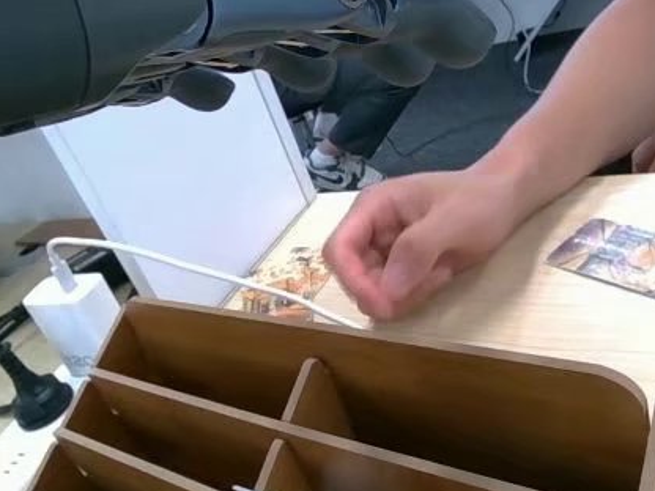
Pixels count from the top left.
Measured from the camera, the spot at pixel column 444, row 233 is 15.7 in away.
The camera is separated from the spot at pixel column 654, row 55 by 18.7 in.
From the lens, the spot at pixel column 584, row 103 is about 18.4 in away.
Looking through the camera, the spot at pixel column 640, row 18 is about 18.9 in away.
